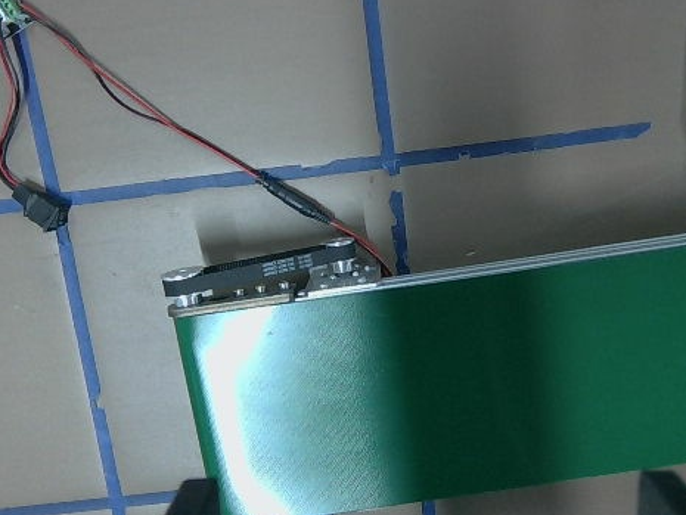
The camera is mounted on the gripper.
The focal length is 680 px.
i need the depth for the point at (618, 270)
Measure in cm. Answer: 41.9 cm, roughly.
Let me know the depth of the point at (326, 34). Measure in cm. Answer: The camera is 46.7 cm from the point at (326, 34).
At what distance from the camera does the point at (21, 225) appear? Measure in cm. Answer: About 50.0 cm.
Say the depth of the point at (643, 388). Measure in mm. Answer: Close to 434 mm.
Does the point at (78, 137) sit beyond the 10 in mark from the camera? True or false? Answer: true
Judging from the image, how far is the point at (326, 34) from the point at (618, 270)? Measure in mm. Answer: 248 mm
